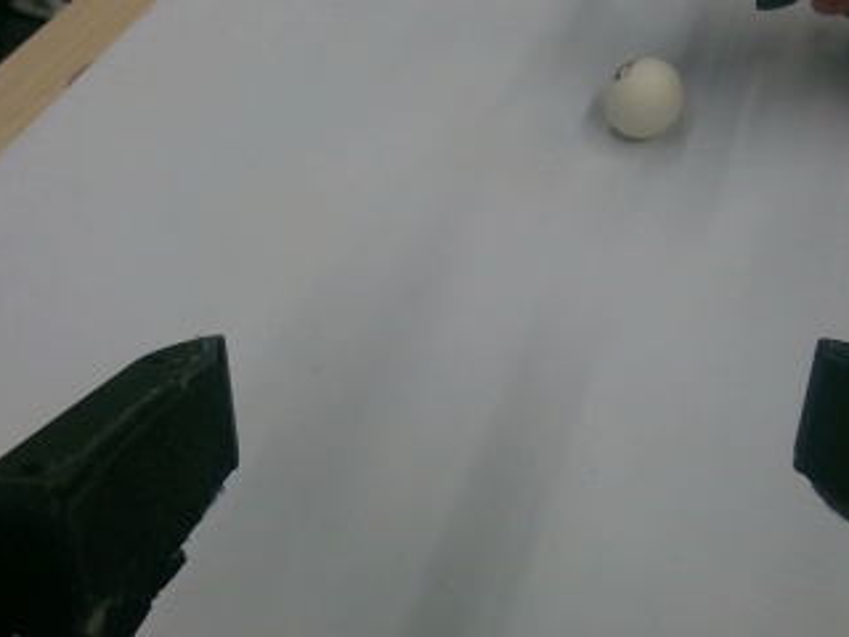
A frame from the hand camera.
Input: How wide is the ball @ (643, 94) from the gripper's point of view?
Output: 40 millimeters
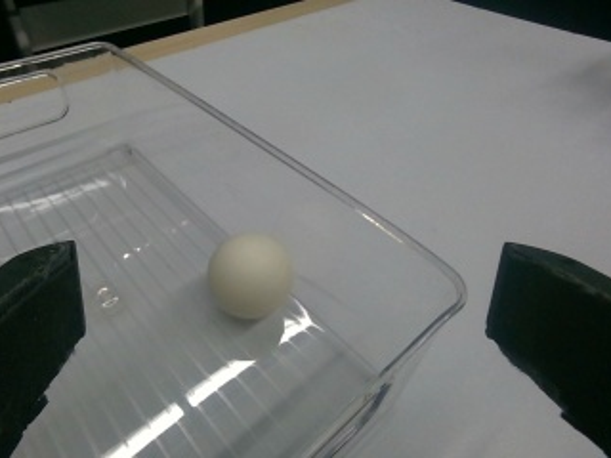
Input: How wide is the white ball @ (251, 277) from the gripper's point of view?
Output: 42 millimeters
